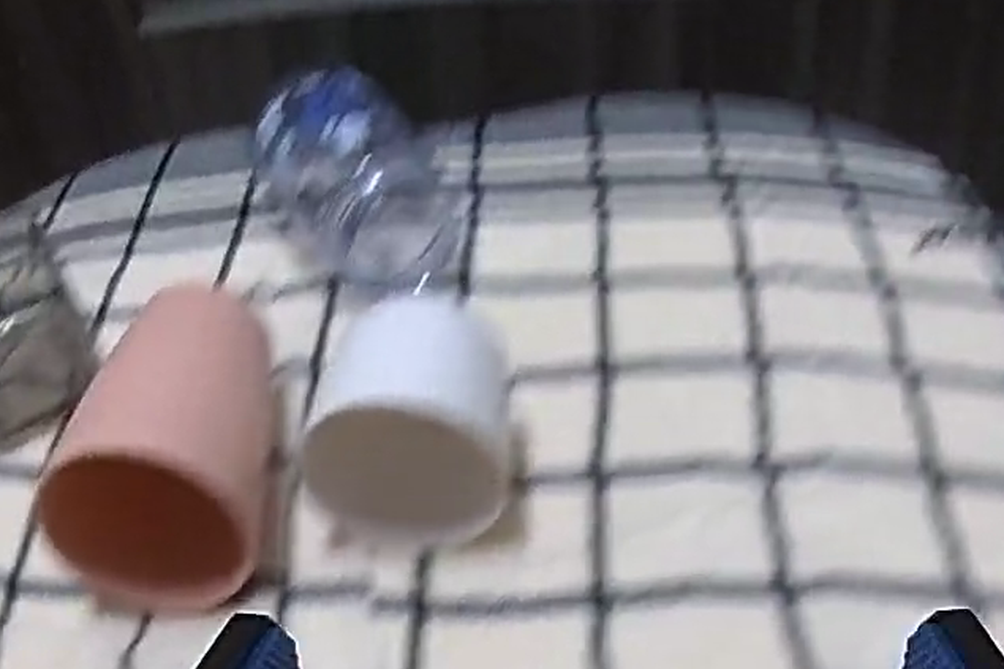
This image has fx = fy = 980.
The direction the paper cup @ (150,500) must move sideways to be horizontally centred in the image is right.
With the white cup @ (405,435) as the reference, the paper cup @ (150,500) lies to the left in the picture.
